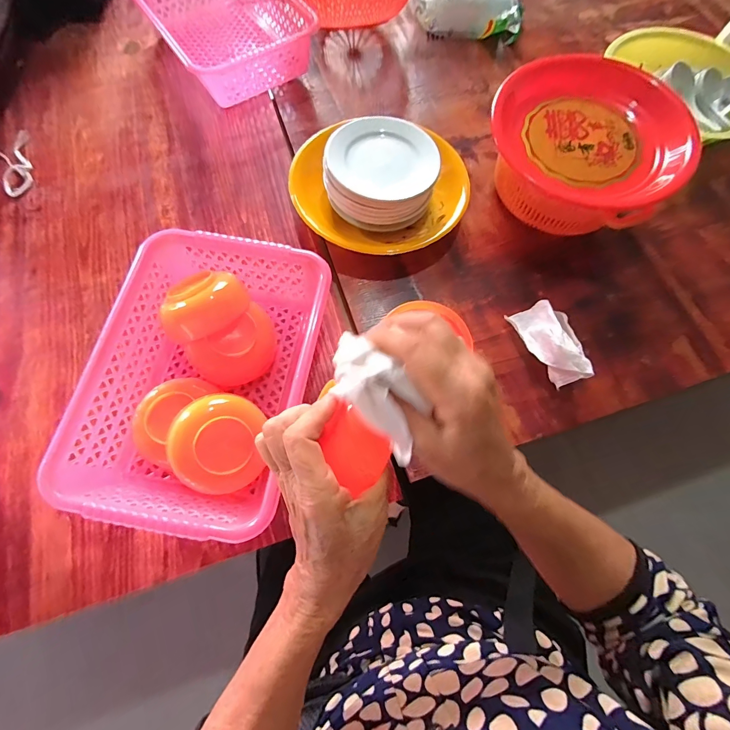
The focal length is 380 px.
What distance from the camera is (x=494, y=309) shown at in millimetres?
492

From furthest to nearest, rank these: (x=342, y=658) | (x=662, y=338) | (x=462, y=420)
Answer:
(x=662, y=338)
(x=342, y=658)
(x=462, y=420)

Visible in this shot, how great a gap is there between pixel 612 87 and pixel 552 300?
308mm

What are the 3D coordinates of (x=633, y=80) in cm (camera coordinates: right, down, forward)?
(36.2, -38.3, 50.7)

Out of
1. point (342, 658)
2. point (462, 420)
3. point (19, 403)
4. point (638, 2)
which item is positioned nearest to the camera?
point (462, 420)

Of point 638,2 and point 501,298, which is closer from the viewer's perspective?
point 501,298

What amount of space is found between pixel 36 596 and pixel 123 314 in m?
0.292

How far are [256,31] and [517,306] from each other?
0.681 metres

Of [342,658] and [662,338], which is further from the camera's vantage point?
[662,338]

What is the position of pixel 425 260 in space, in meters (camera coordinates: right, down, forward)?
(0.083, -0.145, 0.523)

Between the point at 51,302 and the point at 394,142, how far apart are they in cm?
49.0

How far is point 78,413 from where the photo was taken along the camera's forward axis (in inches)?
14.32

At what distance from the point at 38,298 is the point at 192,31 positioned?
559 mm

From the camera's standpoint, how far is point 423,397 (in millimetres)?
218

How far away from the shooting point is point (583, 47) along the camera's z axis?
67.3 centimetres

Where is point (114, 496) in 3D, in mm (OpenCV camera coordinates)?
(-240, 125, 360)

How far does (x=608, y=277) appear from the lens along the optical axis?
0.511 meters

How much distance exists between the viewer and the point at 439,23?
2.229ft

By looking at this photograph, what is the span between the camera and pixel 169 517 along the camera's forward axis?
0.338 metres

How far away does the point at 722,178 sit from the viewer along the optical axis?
0.576m

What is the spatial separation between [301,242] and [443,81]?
44.3cm

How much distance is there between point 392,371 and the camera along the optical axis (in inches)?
8.49
